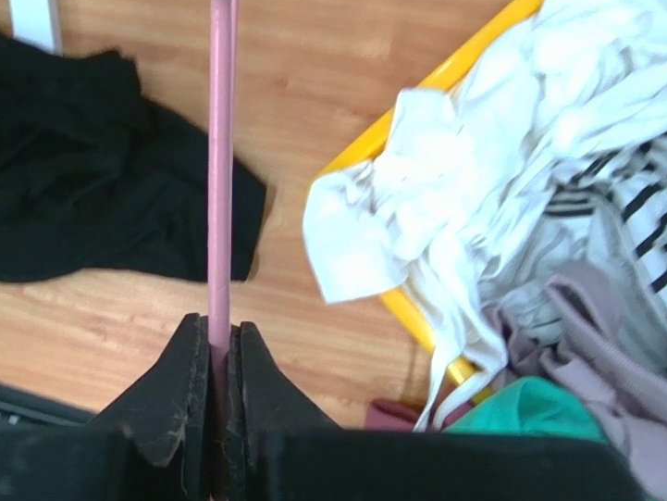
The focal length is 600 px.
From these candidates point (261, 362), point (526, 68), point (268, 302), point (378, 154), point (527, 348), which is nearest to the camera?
point (261, 362)

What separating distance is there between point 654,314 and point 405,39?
224mm

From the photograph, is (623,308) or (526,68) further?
(623,308)

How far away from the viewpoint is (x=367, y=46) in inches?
16.34

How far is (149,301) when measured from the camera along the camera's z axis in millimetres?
415

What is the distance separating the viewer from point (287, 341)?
0.412 metres

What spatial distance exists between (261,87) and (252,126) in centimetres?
2.8

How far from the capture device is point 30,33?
400 millimetres

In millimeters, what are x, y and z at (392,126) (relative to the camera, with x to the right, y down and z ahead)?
(31, -69, 344)

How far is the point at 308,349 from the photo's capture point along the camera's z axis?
41.2 centimetres

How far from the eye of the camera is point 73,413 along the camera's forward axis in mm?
415

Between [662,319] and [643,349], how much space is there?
0.080 feet

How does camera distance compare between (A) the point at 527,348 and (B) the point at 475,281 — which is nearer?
(B) the point at 475,281

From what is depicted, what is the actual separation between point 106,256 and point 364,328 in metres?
0.182

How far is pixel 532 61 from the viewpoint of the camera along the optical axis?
13.03 inches

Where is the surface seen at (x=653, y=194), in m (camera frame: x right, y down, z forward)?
(0.165, -0.029, 0.347)

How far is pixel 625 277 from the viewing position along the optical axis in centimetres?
37.1

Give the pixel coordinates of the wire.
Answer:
(220, 138)
